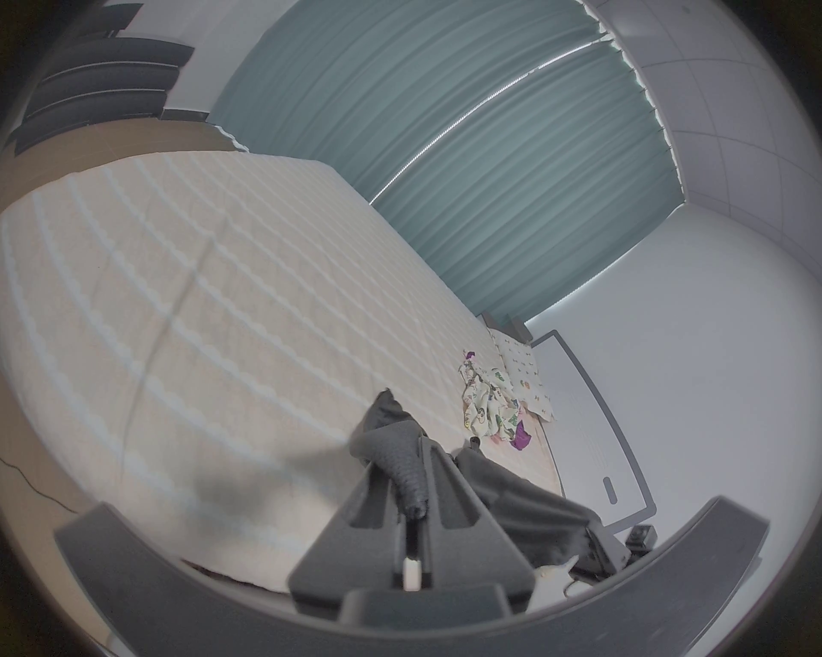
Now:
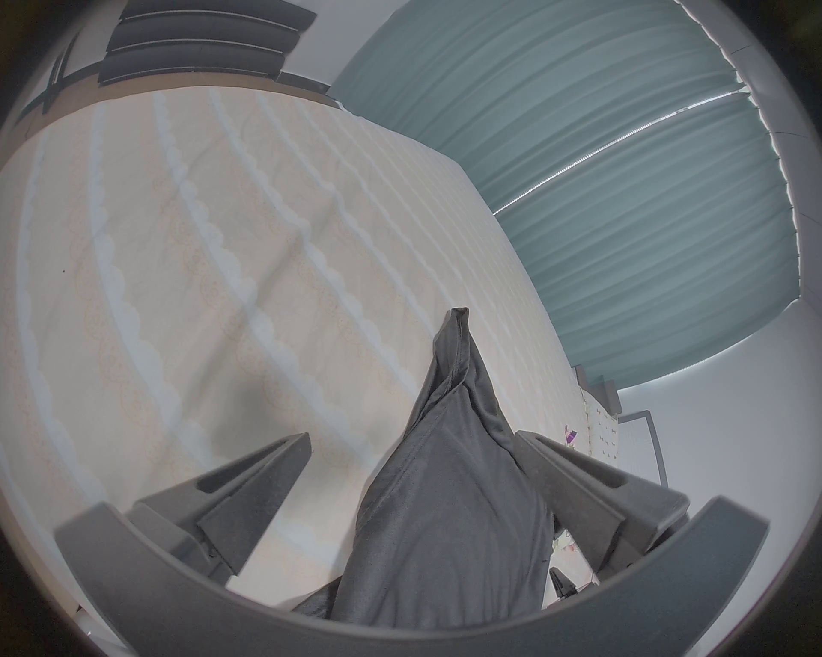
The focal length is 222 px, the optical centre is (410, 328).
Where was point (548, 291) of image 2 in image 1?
[436, 256]
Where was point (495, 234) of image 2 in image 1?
[368, 217]
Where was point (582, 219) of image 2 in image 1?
[449, 188]
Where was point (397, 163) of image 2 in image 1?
[267, 181]
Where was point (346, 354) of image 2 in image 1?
[243, 288]
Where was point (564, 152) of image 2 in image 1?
[423, 134]
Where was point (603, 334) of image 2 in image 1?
[495, 279]
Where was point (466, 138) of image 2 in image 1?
[337, 140]
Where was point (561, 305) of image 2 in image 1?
[451, 264]
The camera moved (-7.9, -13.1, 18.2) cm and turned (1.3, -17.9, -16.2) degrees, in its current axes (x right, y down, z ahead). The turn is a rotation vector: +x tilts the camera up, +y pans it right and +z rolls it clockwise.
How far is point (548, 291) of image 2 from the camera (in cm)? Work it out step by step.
Same point in image 1: (436, 256)
Lens distortion: too large to triangulate
Depth ≈ 134.4 cm
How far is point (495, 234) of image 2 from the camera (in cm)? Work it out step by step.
Same point in image 1: (368, 217)
Lens distortion: too large to triangulate
Depth ≈ 81.8 cm
